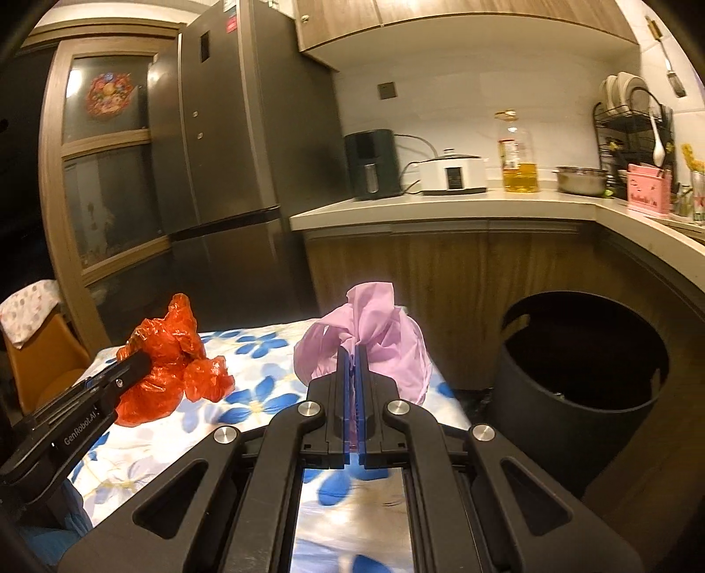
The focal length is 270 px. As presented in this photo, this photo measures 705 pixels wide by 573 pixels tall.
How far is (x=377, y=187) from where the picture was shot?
103.9 centimetres

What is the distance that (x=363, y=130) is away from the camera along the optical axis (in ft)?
3.99

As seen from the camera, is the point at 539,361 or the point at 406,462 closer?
the point at 406,462

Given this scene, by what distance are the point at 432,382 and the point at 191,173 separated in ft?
3.56

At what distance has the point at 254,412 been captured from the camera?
285 millimetres

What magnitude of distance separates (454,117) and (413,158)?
11.60 inches

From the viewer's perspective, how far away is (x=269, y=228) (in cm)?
83.7

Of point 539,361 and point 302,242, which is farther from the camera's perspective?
point 302,242

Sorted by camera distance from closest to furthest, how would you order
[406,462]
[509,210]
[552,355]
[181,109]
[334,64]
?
[406,462]
[552,355]
[509,210]
[181,109]
[334,64]

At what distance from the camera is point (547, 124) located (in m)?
0.84

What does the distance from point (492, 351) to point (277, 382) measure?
0.77 meters

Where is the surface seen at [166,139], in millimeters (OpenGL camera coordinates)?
(-820, 662, -867)

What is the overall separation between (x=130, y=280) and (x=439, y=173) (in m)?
1.44

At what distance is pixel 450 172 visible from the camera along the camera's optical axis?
2.848 ft

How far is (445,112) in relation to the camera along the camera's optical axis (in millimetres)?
1030

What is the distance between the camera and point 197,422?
0.884 feet

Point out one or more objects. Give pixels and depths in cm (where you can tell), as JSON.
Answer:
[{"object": "pink plastic bag", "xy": [374, 335], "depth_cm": 12.9}, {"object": "floral tablecloth", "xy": [265, 388], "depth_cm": 33.0}, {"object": "black bin", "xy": [581, 365]}]

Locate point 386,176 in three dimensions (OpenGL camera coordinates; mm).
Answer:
(146, 465, -1054)
